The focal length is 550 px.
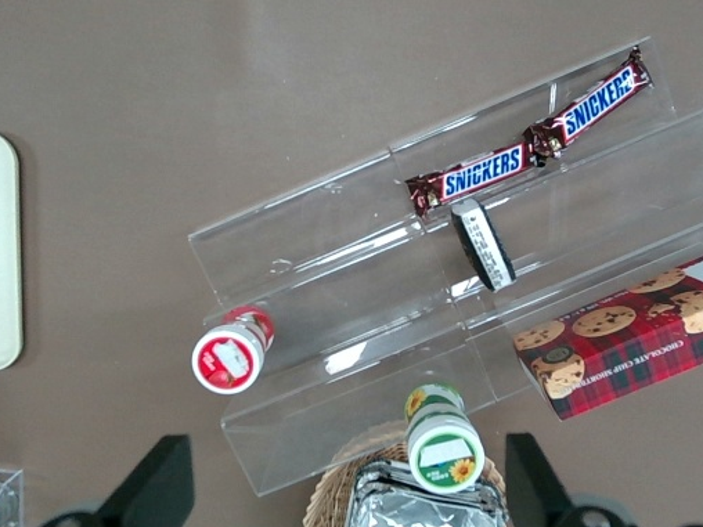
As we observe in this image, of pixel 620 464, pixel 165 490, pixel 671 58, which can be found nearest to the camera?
pixel 165 490

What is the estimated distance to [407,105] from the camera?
556 mm

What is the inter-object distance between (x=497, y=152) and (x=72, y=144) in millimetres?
424

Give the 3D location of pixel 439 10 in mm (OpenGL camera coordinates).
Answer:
(88, 253, -540)

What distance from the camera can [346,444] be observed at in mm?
501

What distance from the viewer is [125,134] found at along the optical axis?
22.58 inches

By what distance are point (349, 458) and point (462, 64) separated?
1.305 feet

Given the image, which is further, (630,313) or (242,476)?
(242,476)

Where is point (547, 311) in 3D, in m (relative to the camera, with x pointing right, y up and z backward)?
(0.198, -0.049, -0.545)

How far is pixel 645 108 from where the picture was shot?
543mm

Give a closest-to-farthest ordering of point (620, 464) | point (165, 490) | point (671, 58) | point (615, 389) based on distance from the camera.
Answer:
1. point (165, 490)
2. point (615, 389)
3. point (671, 58)
4. point (620, 464)

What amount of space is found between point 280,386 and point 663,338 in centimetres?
36.4

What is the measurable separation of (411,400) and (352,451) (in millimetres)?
132

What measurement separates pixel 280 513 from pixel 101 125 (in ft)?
1.523

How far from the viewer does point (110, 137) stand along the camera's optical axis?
575 mm

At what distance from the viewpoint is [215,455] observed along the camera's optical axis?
2.075 ft

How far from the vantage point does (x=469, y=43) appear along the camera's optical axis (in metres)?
0.543

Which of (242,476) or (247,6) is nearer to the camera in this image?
(247,6)

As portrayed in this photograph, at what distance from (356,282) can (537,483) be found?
18.75 inches

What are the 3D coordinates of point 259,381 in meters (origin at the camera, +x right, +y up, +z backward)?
(-0.096, -0.123, -0.585)

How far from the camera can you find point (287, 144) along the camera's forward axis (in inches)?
22.34

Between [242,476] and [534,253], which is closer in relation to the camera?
[534,253]

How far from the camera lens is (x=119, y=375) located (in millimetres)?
619
